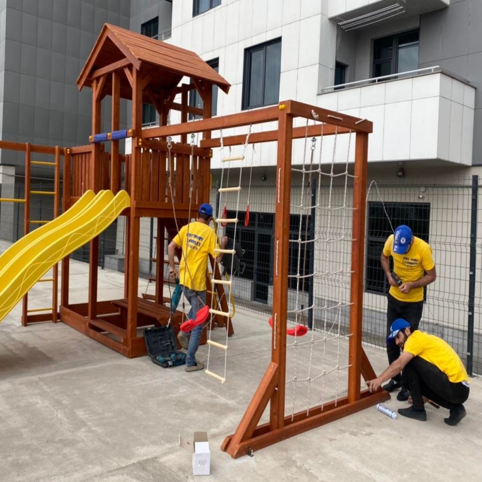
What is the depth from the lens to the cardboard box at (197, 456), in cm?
341.6
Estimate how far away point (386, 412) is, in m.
4.641
